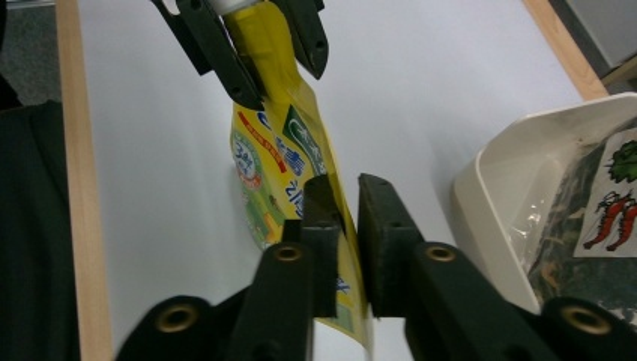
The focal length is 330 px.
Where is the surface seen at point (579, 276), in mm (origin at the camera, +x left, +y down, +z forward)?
(-170, 62, 211)

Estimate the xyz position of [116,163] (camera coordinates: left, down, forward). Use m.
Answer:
(0.166, -0.014, 0.268)

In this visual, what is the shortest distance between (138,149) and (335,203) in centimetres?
24.3

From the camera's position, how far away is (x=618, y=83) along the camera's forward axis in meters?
1.238

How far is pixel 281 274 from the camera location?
0.214ft

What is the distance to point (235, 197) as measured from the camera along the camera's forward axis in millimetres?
272

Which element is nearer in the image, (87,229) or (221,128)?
(87,229)

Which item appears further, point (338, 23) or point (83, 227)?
point (338, 23)

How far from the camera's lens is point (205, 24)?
106 millimetres

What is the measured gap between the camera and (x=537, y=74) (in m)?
0.367

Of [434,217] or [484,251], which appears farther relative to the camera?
[434,217]

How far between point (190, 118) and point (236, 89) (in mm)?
190

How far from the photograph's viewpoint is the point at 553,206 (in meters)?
0.271

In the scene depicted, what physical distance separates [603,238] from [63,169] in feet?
1.471

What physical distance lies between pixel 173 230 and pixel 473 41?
373 mm

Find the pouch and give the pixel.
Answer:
[290, 137]

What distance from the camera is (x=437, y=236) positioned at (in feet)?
0.933

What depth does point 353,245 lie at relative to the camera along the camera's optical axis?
9.2 cm
